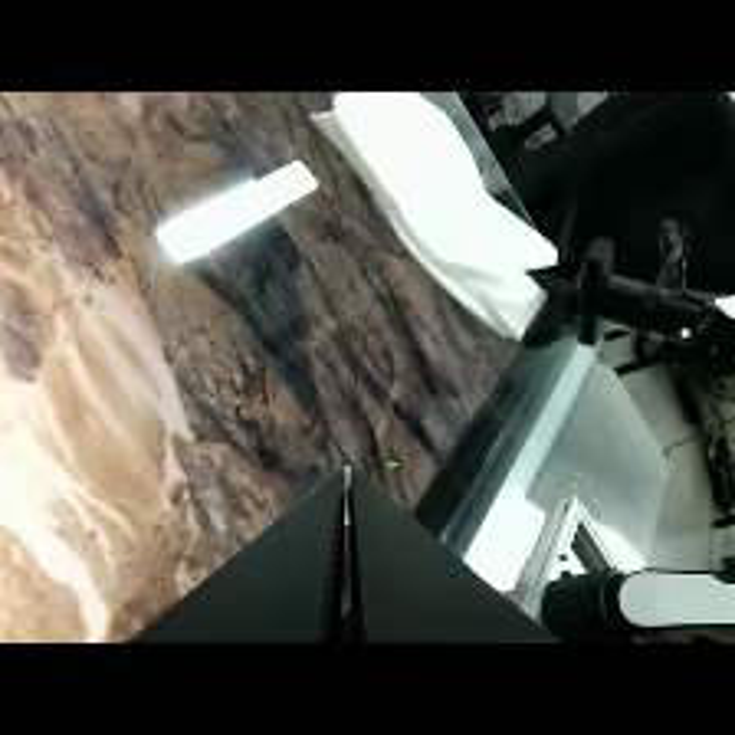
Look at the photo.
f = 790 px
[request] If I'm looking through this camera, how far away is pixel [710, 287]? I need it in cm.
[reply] 167.4
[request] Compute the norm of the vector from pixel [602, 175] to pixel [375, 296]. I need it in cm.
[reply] 100.8
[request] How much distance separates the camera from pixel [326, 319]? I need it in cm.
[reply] 76.1
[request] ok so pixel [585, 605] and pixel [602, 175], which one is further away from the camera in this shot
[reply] pixel [602, 175]
